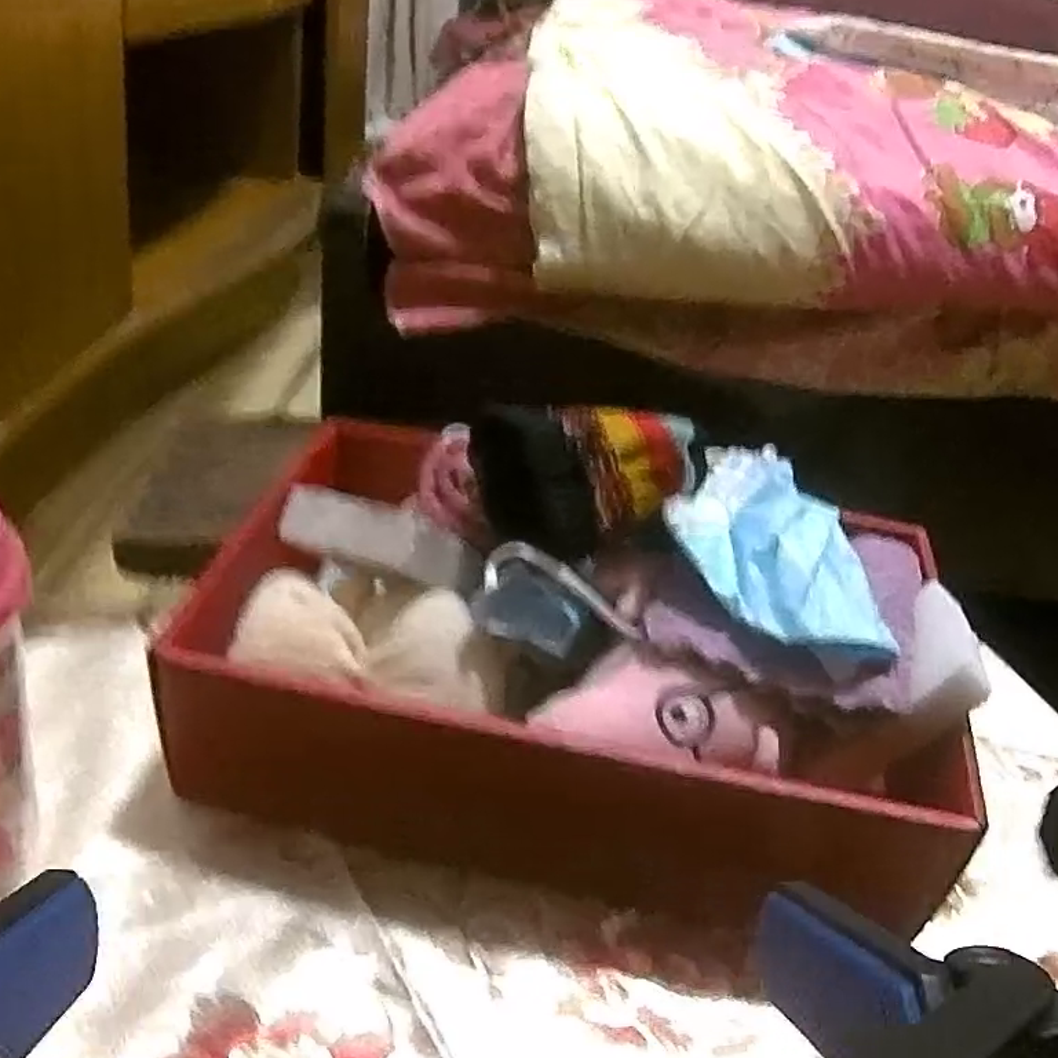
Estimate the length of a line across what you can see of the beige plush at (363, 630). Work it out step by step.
Actual size ≈ 9.1 cm
Edge pixels: (245, 604), (504, 661)
Size in pixels = √((504 − 245)² + (661 − 604)²) = 265 px
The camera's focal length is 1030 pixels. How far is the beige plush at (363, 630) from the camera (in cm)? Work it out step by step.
Depth = focal length × actual size / size in pixels = 1030 × 9.1 / 265 = 35.4 cm
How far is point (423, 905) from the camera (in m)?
0.341
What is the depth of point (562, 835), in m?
0.330
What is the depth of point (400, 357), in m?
0.616
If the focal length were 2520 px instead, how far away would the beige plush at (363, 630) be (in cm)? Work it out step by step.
Depth = focal length × actual size / size in pixels = 2520 × 9.1 / 265 = 86.5 cm
